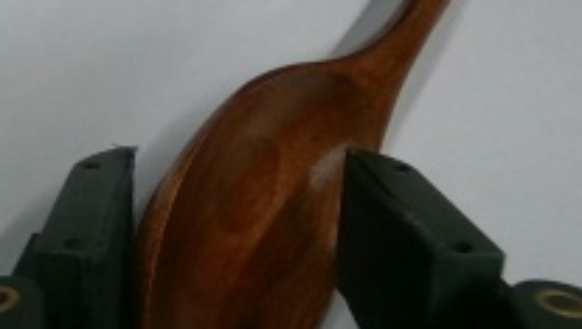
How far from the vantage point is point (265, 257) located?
3.80 inches

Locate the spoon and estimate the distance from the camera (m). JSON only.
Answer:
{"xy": [251, 246], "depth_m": 0.096}

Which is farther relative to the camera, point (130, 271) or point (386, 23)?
point (386, 23)

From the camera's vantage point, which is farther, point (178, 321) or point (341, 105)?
point (341, 105)

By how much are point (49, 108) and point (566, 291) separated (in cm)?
9.4

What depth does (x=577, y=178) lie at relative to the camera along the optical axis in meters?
0.142

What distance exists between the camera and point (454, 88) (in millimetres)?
143

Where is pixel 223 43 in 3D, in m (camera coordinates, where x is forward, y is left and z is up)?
(0.133, 0.015, 0.026)

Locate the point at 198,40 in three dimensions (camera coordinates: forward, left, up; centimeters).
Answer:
(13.2, 2.0, 2.7)

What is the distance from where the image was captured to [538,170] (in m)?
0.141

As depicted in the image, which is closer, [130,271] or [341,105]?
[130,271]

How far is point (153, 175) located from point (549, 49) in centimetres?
9.8

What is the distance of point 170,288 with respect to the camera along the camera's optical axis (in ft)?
0.286

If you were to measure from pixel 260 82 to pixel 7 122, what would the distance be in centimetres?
5.3

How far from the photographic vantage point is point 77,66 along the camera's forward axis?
123 millimetres

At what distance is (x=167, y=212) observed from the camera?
0.089 m

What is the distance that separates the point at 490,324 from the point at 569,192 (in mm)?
76

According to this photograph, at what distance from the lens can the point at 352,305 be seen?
0.094 metres
